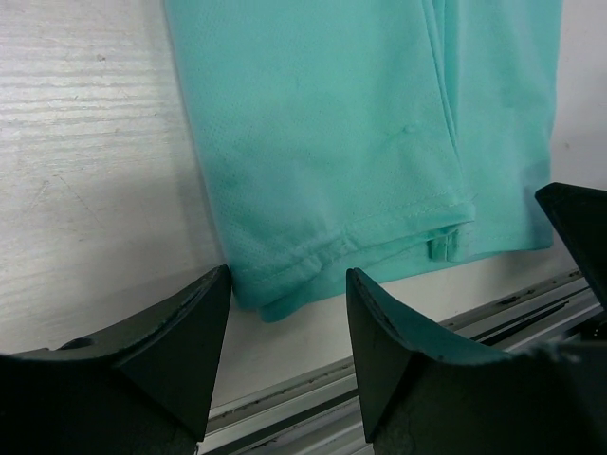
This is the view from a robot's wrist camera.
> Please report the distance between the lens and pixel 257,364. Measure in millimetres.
174
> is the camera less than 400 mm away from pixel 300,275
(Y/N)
Y
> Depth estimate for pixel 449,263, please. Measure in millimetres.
214
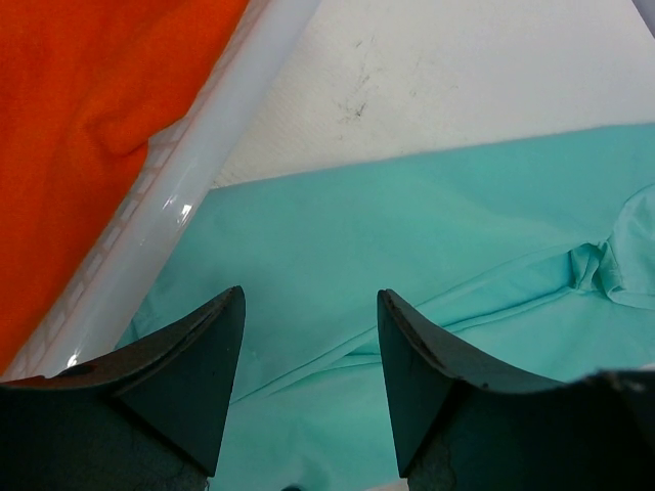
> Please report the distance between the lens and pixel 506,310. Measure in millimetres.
332
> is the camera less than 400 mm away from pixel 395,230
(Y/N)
Y
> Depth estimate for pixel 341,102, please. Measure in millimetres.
261
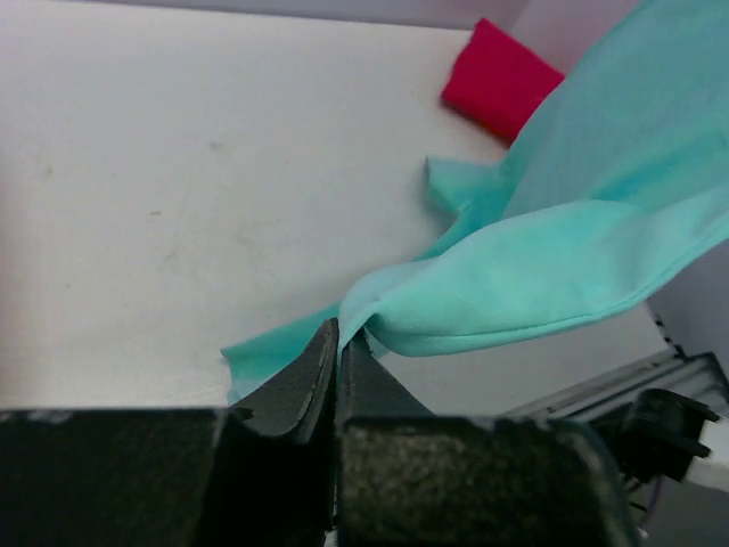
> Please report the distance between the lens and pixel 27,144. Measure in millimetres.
511
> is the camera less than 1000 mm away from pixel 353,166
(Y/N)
Y
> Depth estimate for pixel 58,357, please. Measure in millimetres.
435
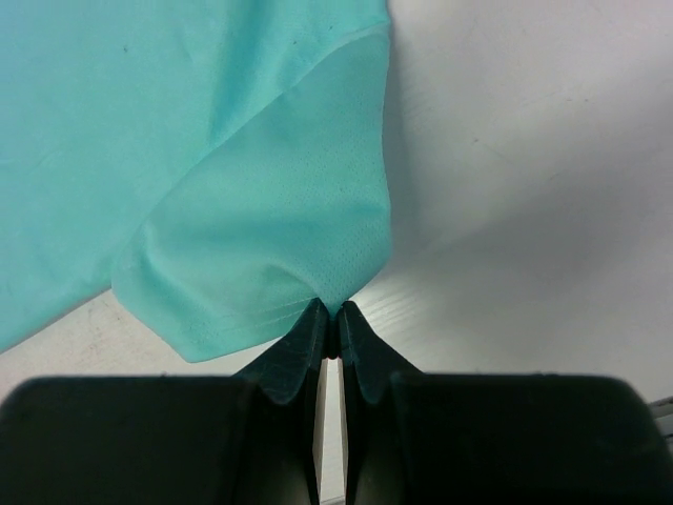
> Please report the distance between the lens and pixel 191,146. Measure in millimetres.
209
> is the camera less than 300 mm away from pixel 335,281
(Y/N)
Y
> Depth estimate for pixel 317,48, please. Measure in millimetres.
181
